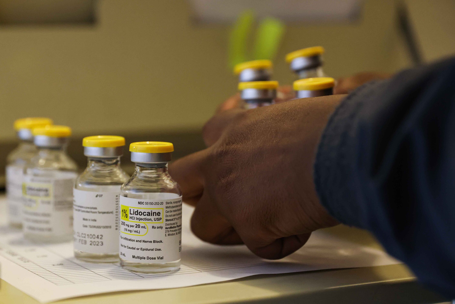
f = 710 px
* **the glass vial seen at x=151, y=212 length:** 6.1 cm.
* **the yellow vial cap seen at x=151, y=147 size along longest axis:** 2.0 cm.
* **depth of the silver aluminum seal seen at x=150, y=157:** 32.9 cm.
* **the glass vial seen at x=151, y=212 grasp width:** 2.8 cm.
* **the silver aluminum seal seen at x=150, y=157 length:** 1.8 cm.
